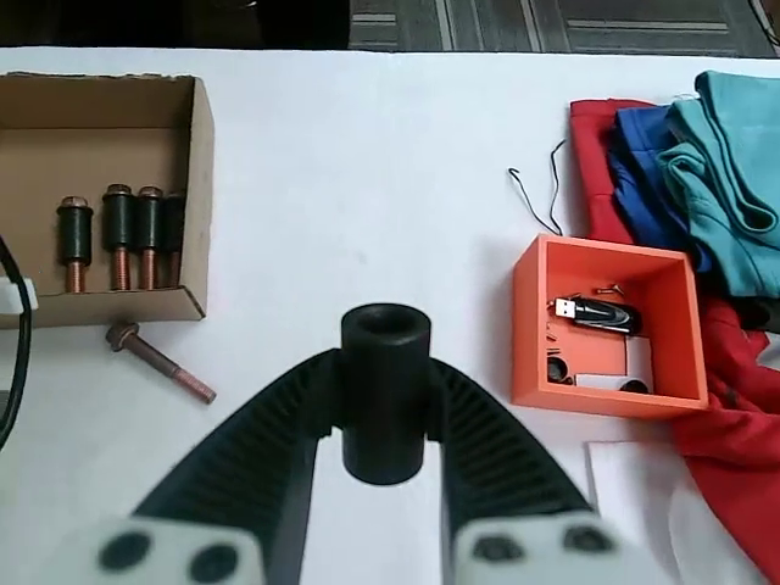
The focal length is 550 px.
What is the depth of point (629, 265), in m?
0.369
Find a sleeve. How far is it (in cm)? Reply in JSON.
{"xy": [384, 421], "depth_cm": 13.0}
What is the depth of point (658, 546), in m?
0.333
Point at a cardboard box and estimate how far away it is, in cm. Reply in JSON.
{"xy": [196, 160], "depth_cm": 34.4}
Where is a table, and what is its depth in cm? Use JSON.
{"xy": [367, 183], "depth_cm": 40.9}
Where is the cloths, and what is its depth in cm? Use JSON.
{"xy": [731, 146], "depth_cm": 37.0}
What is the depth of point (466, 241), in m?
0.400
